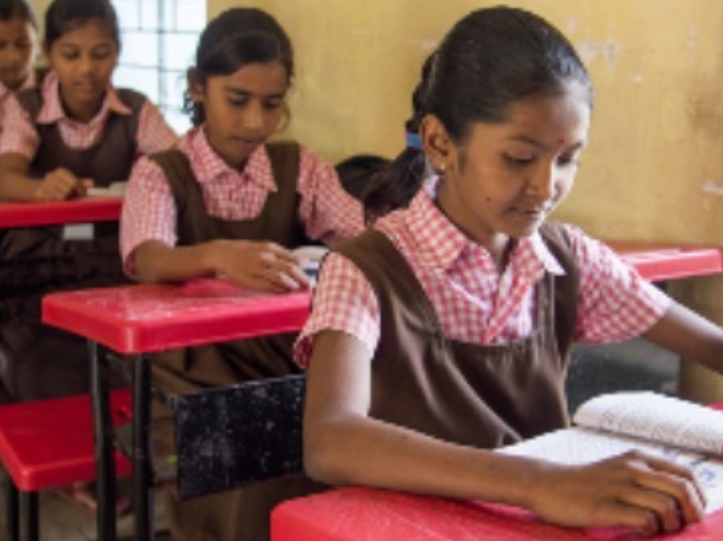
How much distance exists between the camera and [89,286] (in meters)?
2.89

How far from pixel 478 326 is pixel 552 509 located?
0.48 metres

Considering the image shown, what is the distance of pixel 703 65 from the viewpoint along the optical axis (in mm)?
2060

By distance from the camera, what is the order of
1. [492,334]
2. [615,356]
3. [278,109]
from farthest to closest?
[278,109] → [615,356] → [492,334]

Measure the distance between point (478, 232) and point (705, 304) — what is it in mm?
771

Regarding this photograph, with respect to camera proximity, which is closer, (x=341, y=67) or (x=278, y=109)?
(x=278, y=109)

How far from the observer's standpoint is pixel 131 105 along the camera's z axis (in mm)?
3335

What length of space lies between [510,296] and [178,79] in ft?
10.1

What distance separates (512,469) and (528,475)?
2cm

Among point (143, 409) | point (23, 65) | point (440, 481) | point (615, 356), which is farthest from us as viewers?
point (23, 65)

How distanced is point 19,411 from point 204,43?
79 centimetres

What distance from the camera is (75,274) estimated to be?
2.90 meters

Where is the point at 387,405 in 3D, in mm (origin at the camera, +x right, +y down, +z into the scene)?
(29, 148, 1396)

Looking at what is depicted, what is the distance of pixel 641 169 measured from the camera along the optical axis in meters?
2.21

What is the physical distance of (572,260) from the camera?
5.09ft

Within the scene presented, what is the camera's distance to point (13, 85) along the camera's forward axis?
4.11m

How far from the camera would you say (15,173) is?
307cm

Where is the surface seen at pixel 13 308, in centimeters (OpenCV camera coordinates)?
(-77, 8, 280)

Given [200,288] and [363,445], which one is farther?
[200,288]

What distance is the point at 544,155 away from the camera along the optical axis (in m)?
1.37

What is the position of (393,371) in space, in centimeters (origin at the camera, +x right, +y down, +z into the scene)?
(4, 11, 139)

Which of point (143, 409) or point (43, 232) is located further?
point (43, 232)

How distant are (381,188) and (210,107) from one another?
0.47 metres
